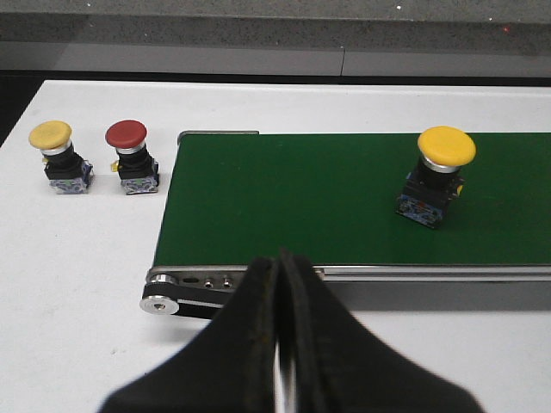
(1) How far in front of the tool tip does the red button at (126, 133) sit along the gripper's pointing direction, ignoring sideways offset?
Solution: roughly 30.4 centimetres
(2) How far forward until the jaws are level with the yellow button at (446, 145)?
Solution: roughly 20.0 centimetres
(3) Is the yellow button at (446, 145) left or right of the robot hand?
Solution: right
